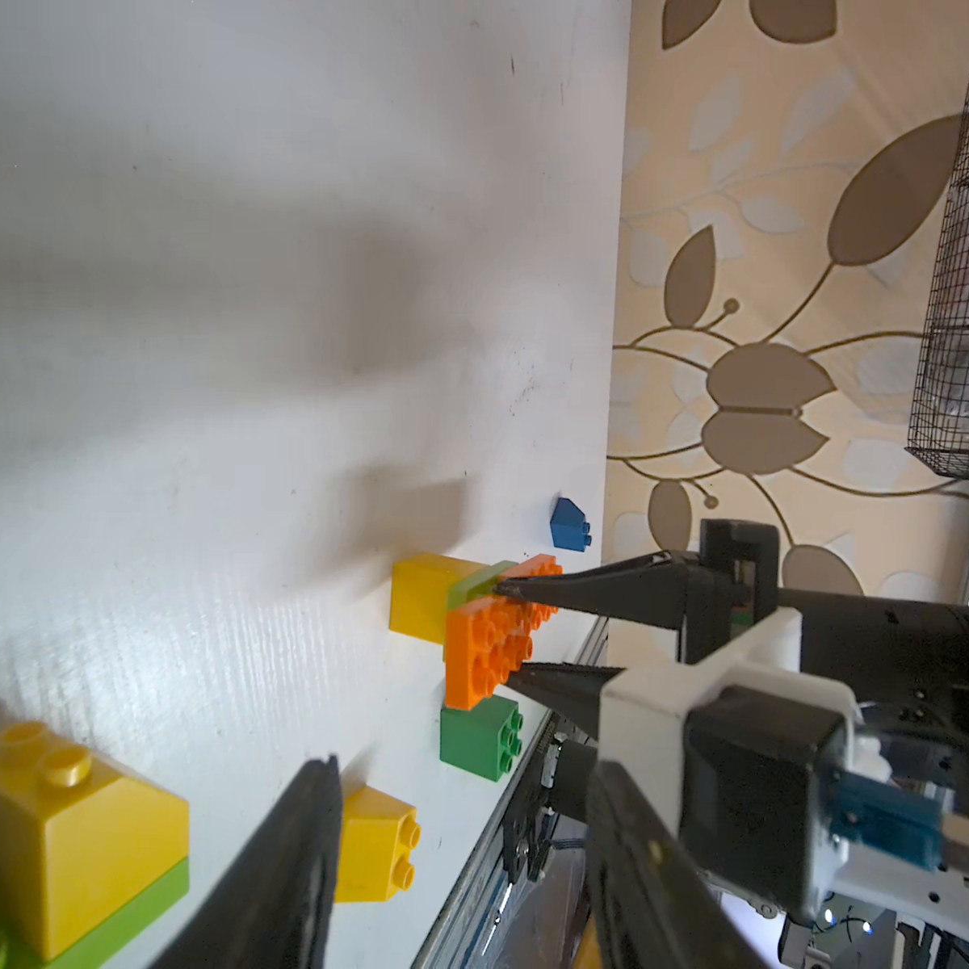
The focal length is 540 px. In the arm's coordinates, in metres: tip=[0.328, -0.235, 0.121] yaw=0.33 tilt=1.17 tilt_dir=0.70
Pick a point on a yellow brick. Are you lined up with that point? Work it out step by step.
Yellow brick: at (77, 832)
Where the gripper would land if lowered vertically: (99, 672)
Gap right in the picture ≈ -0.024 m
Gap up in the picture ≈ -0.015 m
Picture right, in the arm's axes = (cos(yaw), sin(yaw)) = (cos(0.33), sin(0.33)) = (0.946, 0.324)
Picture up, in the arm's axes = (-sin(yaw), cos(yaw)) = (-0.324, 0.946)
Move = gap right × picture right + gap up × picture up = -0.024 × (0.946, 0.324) + (-0.015) × (-0.324, 0.946) = (-0.018, -0.022) m
Target = tip + move = (0.328, -0.235) + (-0.018, -0.022) = (0.310, -0.257) m
Distance to move = √((-0.018)² + (-0.022)²) = 0.028 m
Lined up (within 0.02 m)? 0.028 ≥ 0.02, so no
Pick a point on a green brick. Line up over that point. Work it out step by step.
Green brick: at (480, 735)
Where the gripper would land if lowered vertically: (99, 672)
Gap right in the picture ≈ 0.188 m
Gap up in the picture ≈ -0.113 m
Picture right, in the arm's axes = (cos(yaw), sin(yaw)) = (cos(0.33), sin(0.33)) = (0.946, 0.324)
Picture up, in the arm's axes = (-sin(yaw), cos(yaw)) = (-0.324, 0.946)
Move = gap right × picture right + gap up × picture up = 0.188 × (0.946, 0.324) + (-0.113) × (-0.324, 0.946) = (0.214, -0.046) m
Target = tip + move = (0.328, -0.235) + (0.214, -0.046) = (0.542, -0.281) m
Distance to move = √(0.214² + (-0.046)²) = 0.219 m
Lined up already (within 0.02 m)? 0.219 ≥ 0.02, so no
